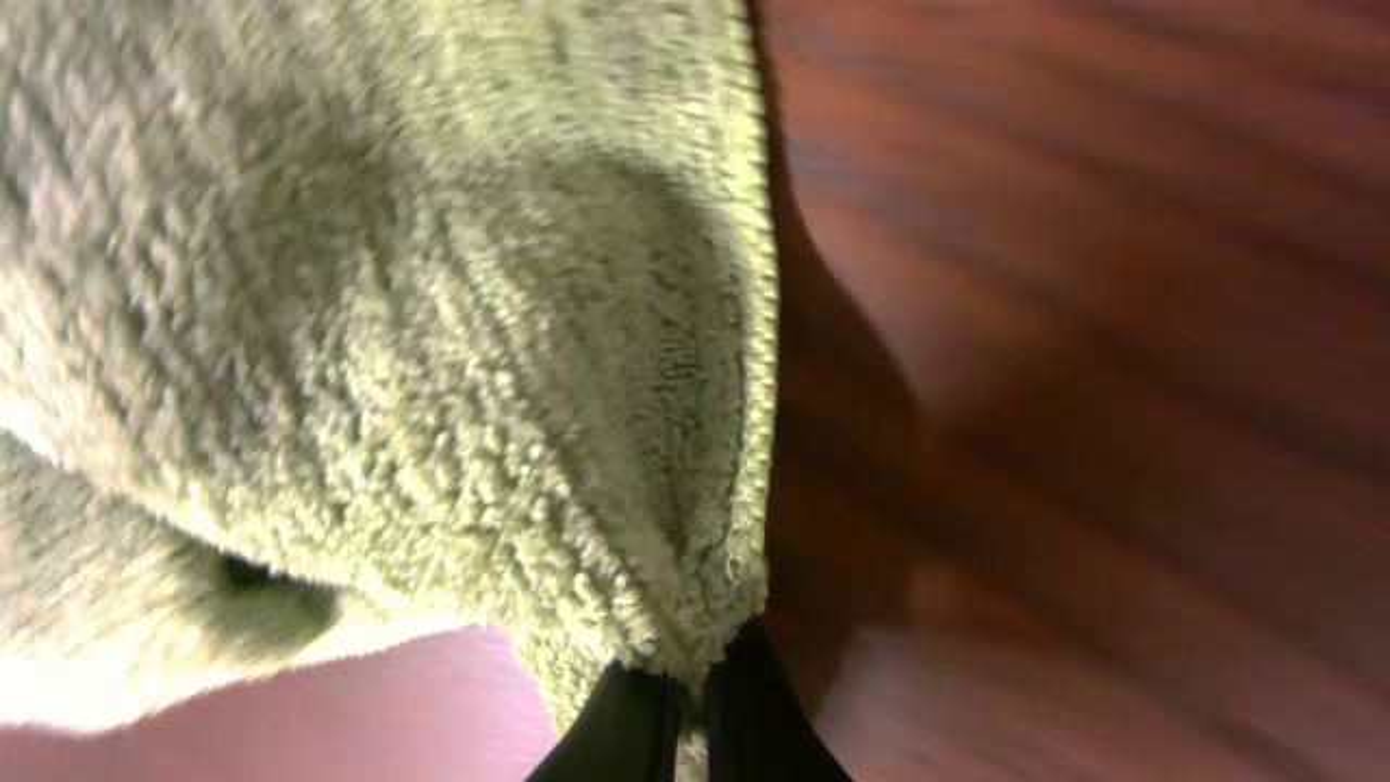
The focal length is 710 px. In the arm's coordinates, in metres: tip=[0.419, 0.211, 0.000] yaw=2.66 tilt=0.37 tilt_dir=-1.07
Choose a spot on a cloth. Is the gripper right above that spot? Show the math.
Cloth: at (387, 279)
Spot straight below the gripper: (709, 607)
Gap right in the picture ≈ -0.046 m
Gap up in the picture ≈ 0.047 m
Picture right, in the arm's axes = (cos(yaw), sin(yaw)) = (cos(2.66), sin(2.66)) = (-0.886, 0.463)
Picture up, in the arm's axes = (-sin(yaw), cos(yaw)) = (-0.463, -0.886)
Move = gap right × picture right + gap up × picture up = -0.046 × (-0.886, 0.463) + 0.047 × (-0.463, -0.886) = (0.019, -0.063) m
New position = tip + move = (0.419, 0.211) + (0.019, -0.063) = (0.438, 0.148) m
Distance to move = √(0.019² + (-0.063)²) = 0.066 m
Lined up (within 0.02 m)? 0.066 ≥ 0.02, so no
